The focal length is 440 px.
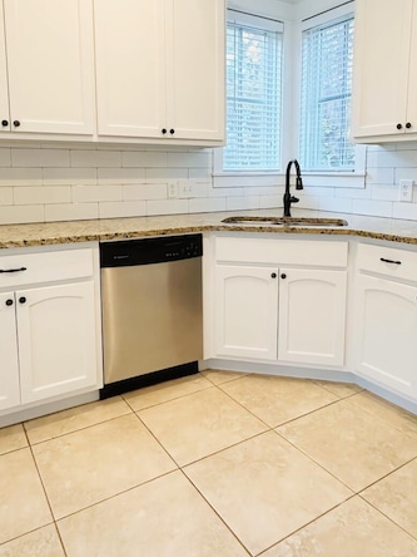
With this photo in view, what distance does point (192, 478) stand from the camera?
1833 millimetres

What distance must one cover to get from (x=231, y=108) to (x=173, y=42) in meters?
0.78

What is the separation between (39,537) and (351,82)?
292cm

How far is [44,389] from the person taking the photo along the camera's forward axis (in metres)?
2.19

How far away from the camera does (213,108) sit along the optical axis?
259cm

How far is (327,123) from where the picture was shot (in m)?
3.05

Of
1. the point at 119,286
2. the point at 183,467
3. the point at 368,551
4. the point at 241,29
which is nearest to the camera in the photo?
the point at 368,551

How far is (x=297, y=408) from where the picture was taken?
2325 millimetres

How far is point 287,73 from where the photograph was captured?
3.18 metres

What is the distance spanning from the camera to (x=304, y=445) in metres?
2.03

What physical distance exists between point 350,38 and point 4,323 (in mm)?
2739

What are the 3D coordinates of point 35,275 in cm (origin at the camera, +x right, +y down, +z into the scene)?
(-80, -3, 204)

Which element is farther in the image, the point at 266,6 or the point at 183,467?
the point at 266,6

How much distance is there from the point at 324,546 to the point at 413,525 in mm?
336

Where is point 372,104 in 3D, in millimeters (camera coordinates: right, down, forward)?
(927, -989, 2327)

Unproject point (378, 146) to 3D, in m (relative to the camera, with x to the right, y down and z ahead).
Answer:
(1.09, -0.86, 2.68)

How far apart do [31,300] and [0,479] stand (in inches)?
28.2

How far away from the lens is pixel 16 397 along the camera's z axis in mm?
2134

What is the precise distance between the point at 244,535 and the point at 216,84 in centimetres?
227

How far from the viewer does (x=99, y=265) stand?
218cm

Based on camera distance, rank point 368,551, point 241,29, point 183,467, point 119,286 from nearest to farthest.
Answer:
point 368,551
point 183,467
point 119,286
point 241,29

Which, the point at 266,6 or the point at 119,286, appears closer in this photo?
the point at 119,286

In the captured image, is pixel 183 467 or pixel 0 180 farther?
pixel 0 180
